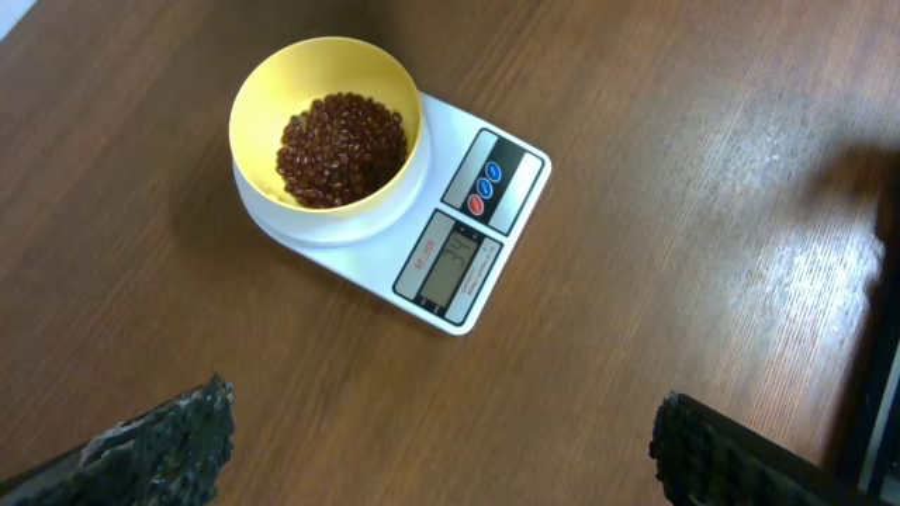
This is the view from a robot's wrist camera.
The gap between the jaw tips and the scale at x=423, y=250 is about 0.232 meters.
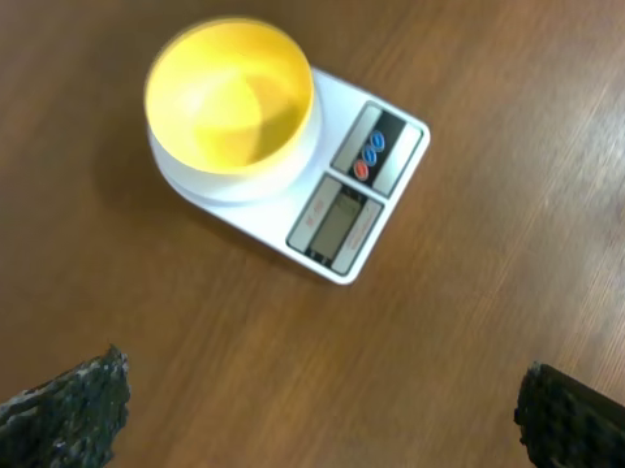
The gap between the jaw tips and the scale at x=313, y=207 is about 0.252 meters.
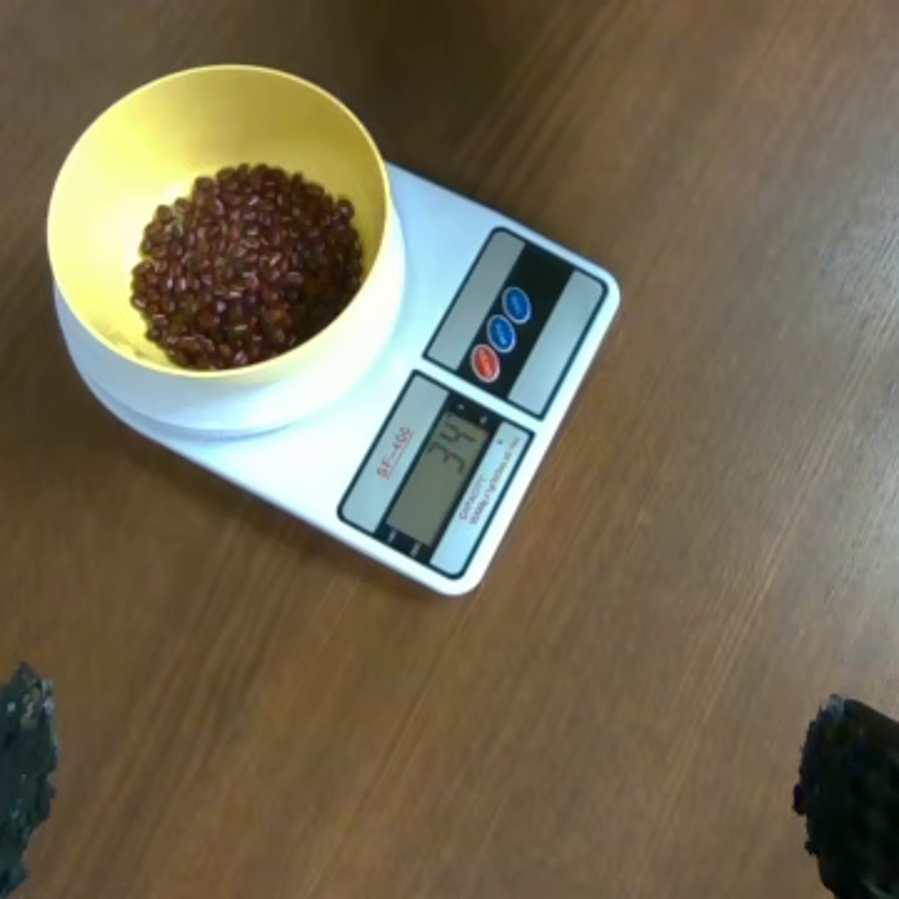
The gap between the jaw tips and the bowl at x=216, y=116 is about 0.283 meters.
